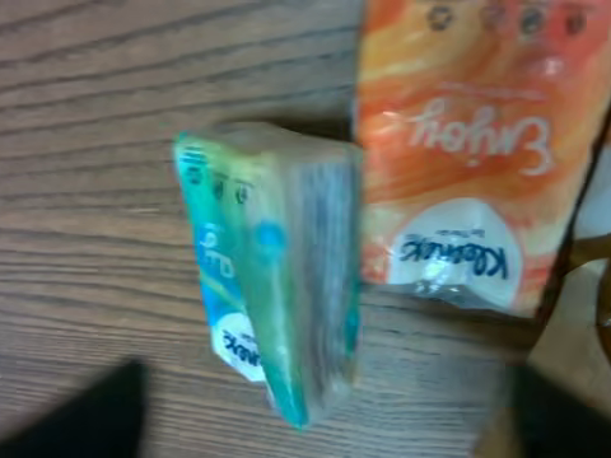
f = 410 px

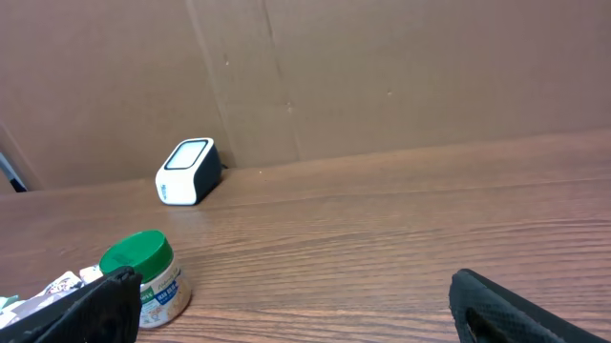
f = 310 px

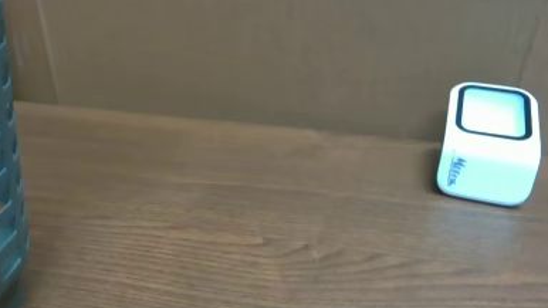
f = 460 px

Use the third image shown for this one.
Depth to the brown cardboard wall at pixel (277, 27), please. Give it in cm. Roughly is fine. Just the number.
60

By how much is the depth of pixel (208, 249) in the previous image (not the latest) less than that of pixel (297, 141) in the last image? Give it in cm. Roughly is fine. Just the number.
16

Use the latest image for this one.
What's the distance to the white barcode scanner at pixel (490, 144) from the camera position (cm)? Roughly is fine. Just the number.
45

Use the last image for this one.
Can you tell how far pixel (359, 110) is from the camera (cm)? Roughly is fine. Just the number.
62

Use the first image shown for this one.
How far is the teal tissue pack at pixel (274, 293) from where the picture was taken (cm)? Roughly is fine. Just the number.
10

